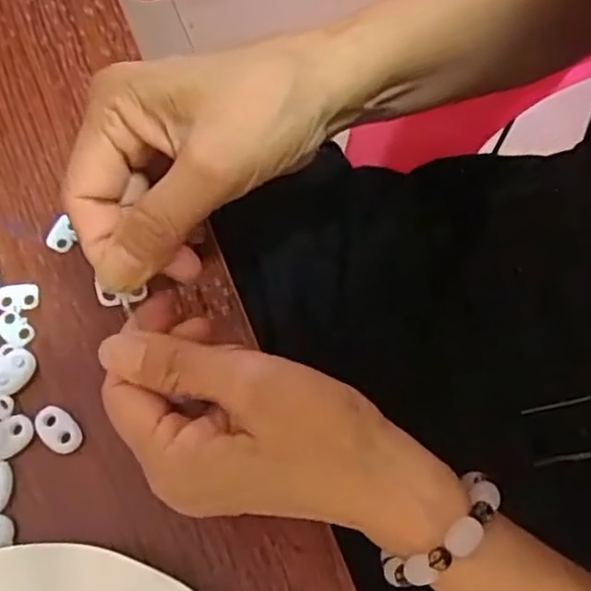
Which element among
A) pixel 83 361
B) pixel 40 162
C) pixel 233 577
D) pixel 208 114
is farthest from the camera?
pixel 40 162

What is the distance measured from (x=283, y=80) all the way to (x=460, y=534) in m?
0.173

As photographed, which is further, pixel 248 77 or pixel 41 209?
pixel 41 209

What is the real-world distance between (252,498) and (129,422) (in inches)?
2.05

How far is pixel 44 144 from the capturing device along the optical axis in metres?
0.352

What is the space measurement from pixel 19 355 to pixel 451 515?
0.202 meters

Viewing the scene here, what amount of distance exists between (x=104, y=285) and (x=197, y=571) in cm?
12.7

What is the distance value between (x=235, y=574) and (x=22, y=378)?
129mm

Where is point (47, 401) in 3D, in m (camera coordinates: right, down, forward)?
(-0.113, 0.048, 0.307)

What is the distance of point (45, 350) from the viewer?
1.030 feet

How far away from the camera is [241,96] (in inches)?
9.80

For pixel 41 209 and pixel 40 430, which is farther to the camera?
pixel 41 209

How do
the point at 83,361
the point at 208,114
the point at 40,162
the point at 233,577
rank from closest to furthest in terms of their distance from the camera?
the point at 208,114, the point at 233,577, the point at 83,361, the point at 40,162

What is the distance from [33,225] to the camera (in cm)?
33.7

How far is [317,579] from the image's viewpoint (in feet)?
0.946

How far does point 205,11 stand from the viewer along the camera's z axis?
1.035 meters

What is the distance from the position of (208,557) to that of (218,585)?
0.012 metres

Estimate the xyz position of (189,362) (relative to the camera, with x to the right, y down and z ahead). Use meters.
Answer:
(-0.036, 0.023, 0.234)

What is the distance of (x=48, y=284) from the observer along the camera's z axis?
1.066 ft

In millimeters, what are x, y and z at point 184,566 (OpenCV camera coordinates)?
(-47, 116, 283)

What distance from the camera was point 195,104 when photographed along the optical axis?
249mm

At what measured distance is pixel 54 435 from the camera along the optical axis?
29.6 cm
